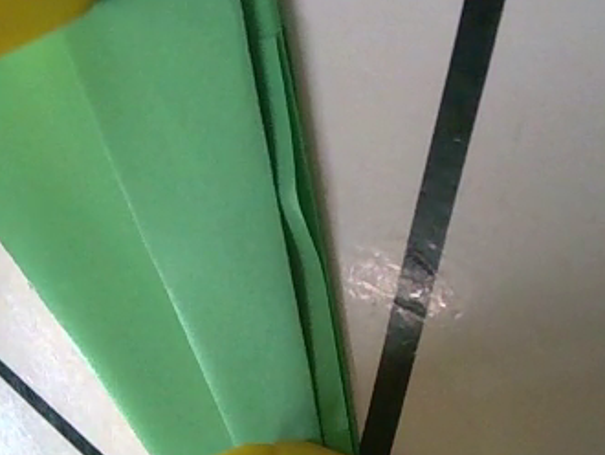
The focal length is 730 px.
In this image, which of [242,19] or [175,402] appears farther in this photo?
[175,402]

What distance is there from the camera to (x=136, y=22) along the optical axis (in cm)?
9.3

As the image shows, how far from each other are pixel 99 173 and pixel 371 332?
0.050m

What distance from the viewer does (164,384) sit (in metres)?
0.107

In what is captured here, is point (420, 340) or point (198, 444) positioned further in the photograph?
point (198, 444)

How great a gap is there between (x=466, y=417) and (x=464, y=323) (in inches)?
0.40

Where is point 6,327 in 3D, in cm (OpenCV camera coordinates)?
(-5.8, 2.0, 14.0)

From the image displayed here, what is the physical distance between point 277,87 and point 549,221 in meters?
0.033

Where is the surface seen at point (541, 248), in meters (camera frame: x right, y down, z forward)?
(0.022, 0.002, 0.067)

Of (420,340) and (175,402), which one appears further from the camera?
(175,402)

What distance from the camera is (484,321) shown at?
0.238 ft

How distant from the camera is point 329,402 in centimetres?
8.7

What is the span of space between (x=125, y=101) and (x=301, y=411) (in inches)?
1.87

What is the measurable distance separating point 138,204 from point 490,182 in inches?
2.05

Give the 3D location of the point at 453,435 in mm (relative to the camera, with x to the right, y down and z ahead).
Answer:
(16, 22, 78)

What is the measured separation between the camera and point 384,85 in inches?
2.93

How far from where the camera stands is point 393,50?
7.3cm

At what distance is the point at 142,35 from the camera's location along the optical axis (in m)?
0.093

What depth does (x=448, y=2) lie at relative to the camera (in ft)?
0.223

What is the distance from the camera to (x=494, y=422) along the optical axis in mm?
74

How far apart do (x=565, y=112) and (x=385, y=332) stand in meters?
0.031
